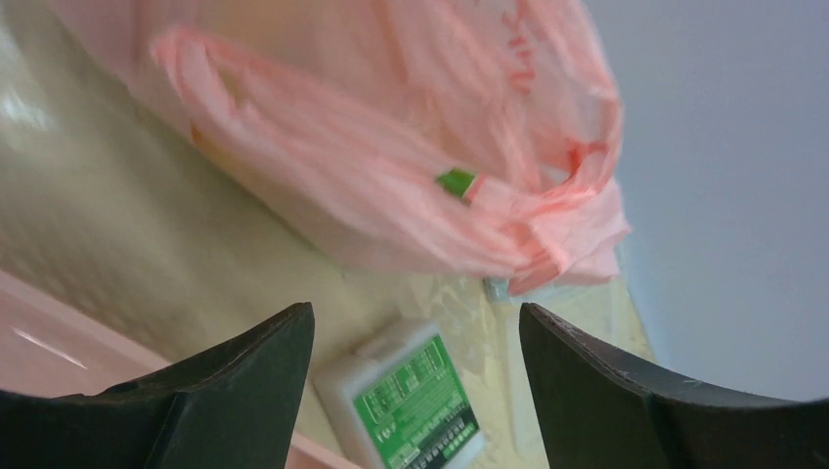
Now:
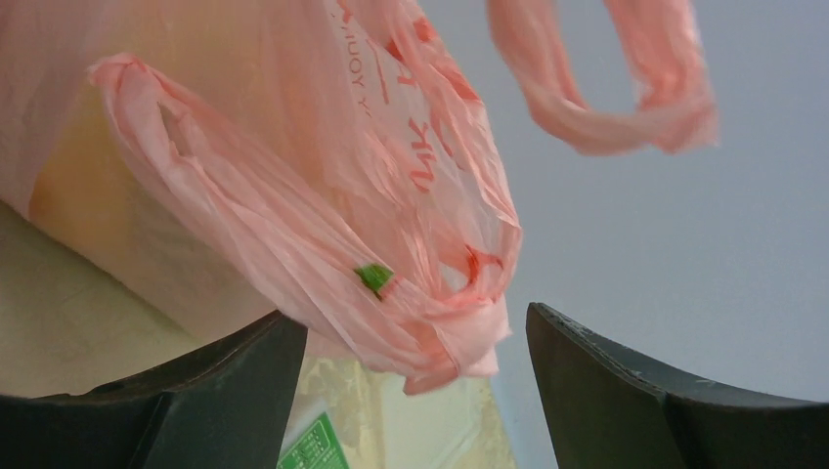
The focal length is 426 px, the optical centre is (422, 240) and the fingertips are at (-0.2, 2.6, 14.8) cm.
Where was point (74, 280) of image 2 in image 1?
[227, 206]
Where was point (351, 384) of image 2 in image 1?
[476, 315]
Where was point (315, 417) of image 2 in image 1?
[427, 338]
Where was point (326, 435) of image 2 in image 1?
[439, 355]
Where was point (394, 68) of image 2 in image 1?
out of view
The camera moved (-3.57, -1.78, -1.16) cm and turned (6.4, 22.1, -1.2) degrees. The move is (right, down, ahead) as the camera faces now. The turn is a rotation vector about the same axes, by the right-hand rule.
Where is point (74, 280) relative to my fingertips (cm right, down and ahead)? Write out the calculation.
Match in image 1: (227, 206)
Lens distortion: small
Without the rotation = (227, 206) rotated by (-6.4, -22.1, 1.2) degrees = (-28, 244)
Parallax in x = -28 - 74 = -102 px
Pixels from centre = -28 - 422 = -450 px
Depth = (focal length * move right - pixels from centre * move ahead) / parallax = (426 * (-3.57) - (-450) * (-1.16)) / (-102) = (-1520.82 - 522) / (-102) = -2042.82 / (-102) = 20.0 cm
Right of the camera ≈ -16.6 cm
Down from the camera ≈ 1.9 cm
From the fingertips = (right, down, depth) - fingertips = (-16.6, 1.9, 20.0) - (-0.2, 2.6, 14.8) = (-16.4, -0.7, 5.2) cm
Would the fingertips close on that exact spot? no
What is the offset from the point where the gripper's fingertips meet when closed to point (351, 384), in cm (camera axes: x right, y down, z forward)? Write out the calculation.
Match in image 1: (476, 315)
Lens distortion: small
Without the rotation = (476, 315) rotated by (-6.4, -22.1, 1.2) degrees = (306, 368)
Parallax in x = 306 - 351 = -45 px
Pixels from centre = 306 - 422 = -116 px
Depth = (focal length * move right - pixels from centre * move ahead) / parallax = (426 * (-3.57) - (-116) * (-1.16)) / (-45) = (-1520.82 - 134.56) / (-45) = -1655.38 / (-45) = 36.8 cm
Right of the camera = (x - centre x) * depth / focal length = (351 - 422) * 36.8 / 426 = -6.1 cm
Down from the camera = (y - centre y) * depth / focal length = (384 - 240) * 36.8 / 426 = 12.4 cm
From the fingertips = (right, down, depth) - fingertips = (-6.1, 12.4, 36.8) - (-0.2, 2.6, 14.8) = (-5.9, 9.8, 22.0) cm
Would the fingertips close on that exact spot? no
